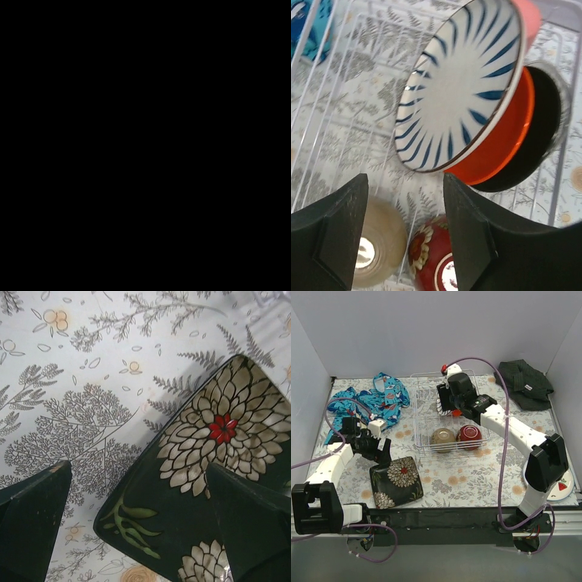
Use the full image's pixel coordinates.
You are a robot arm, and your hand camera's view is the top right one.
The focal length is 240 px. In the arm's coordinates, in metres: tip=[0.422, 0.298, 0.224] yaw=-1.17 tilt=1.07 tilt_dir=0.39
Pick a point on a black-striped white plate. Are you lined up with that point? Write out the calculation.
Black-striped white plate: at (462, 85)
Spot straight below the gripper: (404, 188)
Gap right in the image ≈ 0.060 m
Gap up in the image ≈ 0.104 m
Image right, in the arm's axes = (cos(yaw), sin(yaw)) = (cos(-1.17), sin(-1.17)) = (0.390, -0.921)
Image up, in the arm's axes = (-sin(yaw), cos(yaw)) = (0.921, 0.390)
Move = gap right × image right + gap up × image up = 0.060 × (0.390, -0.921) + 0.104 × (0.921, 0.390) = (0.119, -0.015) m
Goal = tip + move = (0.422, 0.298) + (0.119, -0.015) = (0.541, 0.283) m
Distance to move = √(0.119² + (-0.015)²) = 0.120 m
Lined up (within 0.02 m)? 0.120 ≥ 0.02, so no
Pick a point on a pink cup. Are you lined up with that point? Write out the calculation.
Pink cup: at (529, 15)
Spot straight below the gripper: (404, 188)
Gap right in the image ≈ 0.131 m
Gap up in the image ≈ 0.177 m
Image right, in the arm's axes = (cos(yaw), sin(yaw)) = (cos(-1.17), sin(-1.17)) = (0.390, -0.921)
Image up, in the arm's axes = (-sin(yaw), cos(yaw)) = (0.921, 0.390)
Move = gap right × image right + gap up × image up = 0.131 × (0.390, -0.921) + 0.177 × (0.921, 0.390) = (0.214, -0.052) m
Goal = tip + move = (0.422, 0.298) + (0.214, -0.052) = (0.636, 0.246) m
Distance to move = √(0.214² + (-0.052)²) = 0.220 m
Lined up (within 0.02 m)? 0.220 ≥ 0.02, so no
